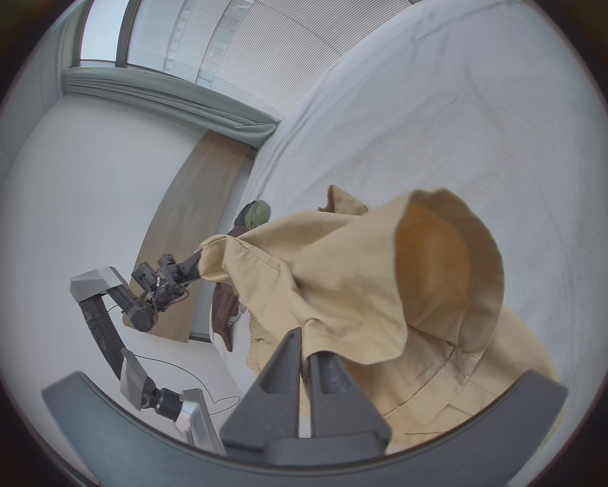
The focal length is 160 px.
[request] Between the spot at pixel column 286, row 231 and the spot at pixel column 253, row 332, what's closest to the camera? Answer in a sentence.
[reply] Measured from the camera, the closer of the spot at pixel column 286, row 231 and the spot at pixel column 253, row 332 is the spot at pixel column 286, row 231.
[request] Estimate the distance from the camera to the spot at pixel column 205, row 189. Answer in cm. Answer in a sentence.
[reply] From the lens, the spot at pixel column 205, row 189 is about 96.8 cm away.
[request] camera to the spot at pixel column 310, row 145 distance pls
Answer in cm. Answer in a sentence.
[reply] Measured from the camera, the spot at pixel column 310, row 145 is 39.3 cm away.
[request] Which is closer to the camera if you compare the spot at pixel column 254, row 248 and the spot at pixel column 170, row 125? Answer in a sentence.
[reply] Of the spot at pixel column 254, row 248 and the spot at pixel column 170, row 125, the lower depth value goes to the spot at pixel column 254, row 248.
[request] Estimate depth: the spot at pixel column 192, row 117. Answer in cm. Answer in a sentence.
[reply] In this image, the depth of the spot at pixel column 192, row 117 is roughly 88.3 cm.
